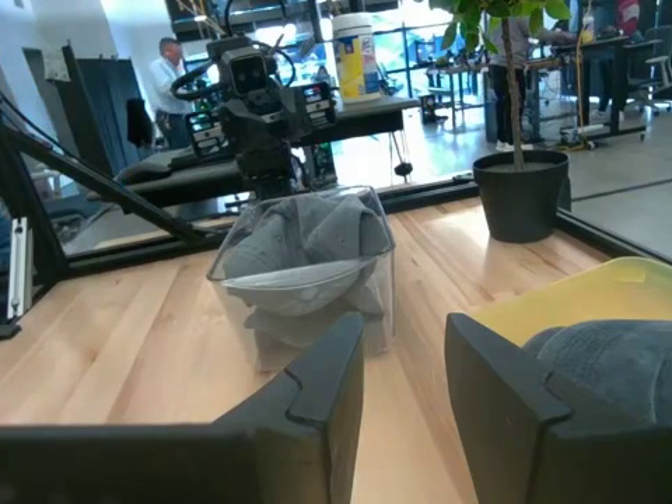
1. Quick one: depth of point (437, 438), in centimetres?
Maybe 30.9 centimetres.
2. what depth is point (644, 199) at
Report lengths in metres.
About 2.874 metres.
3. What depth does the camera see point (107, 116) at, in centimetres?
It's roughly 485.6 centimetres from the lens.
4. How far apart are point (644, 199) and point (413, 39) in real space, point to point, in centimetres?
It comes to 296.1 centimetres.
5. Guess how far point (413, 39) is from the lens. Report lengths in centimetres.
I'd say 477.5 centimetres.
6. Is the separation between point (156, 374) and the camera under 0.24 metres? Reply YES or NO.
NO.
